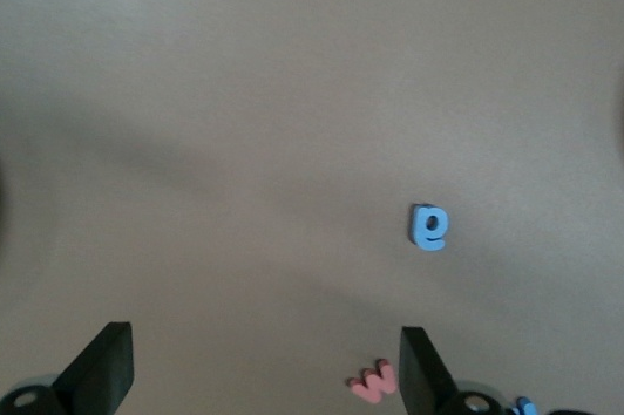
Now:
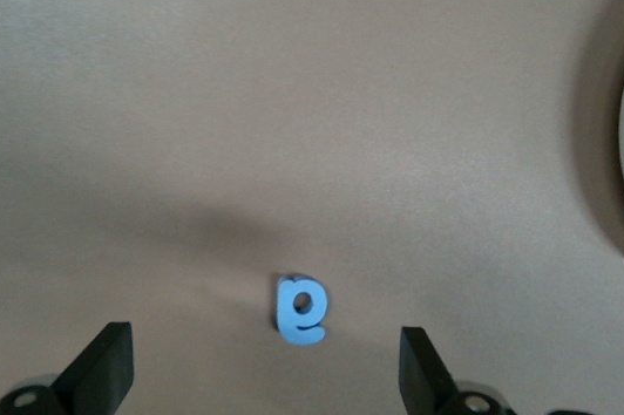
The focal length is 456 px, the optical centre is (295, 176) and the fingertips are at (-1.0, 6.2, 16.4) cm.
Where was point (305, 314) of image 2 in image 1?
[433, 230]
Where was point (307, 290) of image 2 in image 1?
[436, 214]
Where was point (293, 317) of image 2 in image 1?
[425, 231]
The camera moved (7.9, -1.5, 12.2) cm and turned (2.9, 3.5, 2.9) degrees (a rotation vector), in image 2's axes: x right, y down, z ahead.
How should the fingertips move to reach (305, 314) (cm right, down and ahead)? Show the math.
Same point in image 1: (433, 230)
Lens distortion: small
With the camera's turn undone = (433, 230) rotated by (-2.9, -3.5, -2.9) degrees = (407, 246)
Parallax in x = 407 - 305 = 102 px
Pixels from centre = 407 - 295 = 112 px
Depth = (focal length * move right - pixels from centre * move ahead) / parallax = (456 * 7.9 - 112 * 12.2) / 102 = (3602.4 - 1366.4) / 102 = 2236 / 102 = 21.9 cm
Right of the camera = (x - centre x) * depth / focal length = (305 - 295) * 21.9 / 456 = 0.5 cm
Down from the camera = (y - centre y) * depth / focal length = (314 - 176) * 21.9 / 456 = 6.6 cm
From the fingertips = (right, down, depth) - fingertips = (0.5, 6.6, 21.9) - (-1.0, 6.2, 16.4) = (1.5, 0.4, 5.5) cm
Is that point where the fingertips would close? no
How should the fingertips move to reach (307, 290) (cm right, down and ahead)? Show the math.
Same point in image 1: (436, 214)
Lens distortion: small
With the camera's turn undone = (436, 214) rotated by (-2.9, -3.5, -2.9) degrees = (409, 230)
Parallax in x = 409 - 307 = 102 px
Pixels from centre = 409 - 295 = 114 px
Depth = (focal length * move right - pixels from centre * move ahead) / parallax = (456 * 7.9 - 114 * 12.2) / 102 = (3602.4 - 1390.8) / 102 = 2211.6 / 102 = 21.7 cm
Right of the camera = (x - centre x) * depth / focal length = (307 - 295) * 21.7 / 456 = 0.6 cm
Down from the camera = (y - centre y) * depth / focal length = (290 - 176) * 21.7 / 456 = 5.4 cm
From the fingertips = (right, down, depth) - fingertips = (0.6, 5.4, 21.7) - (-1.0, 6.2, 16.4) = (1.6, -0.8, 5.3) cm
Is that point where the fingertips would close? no
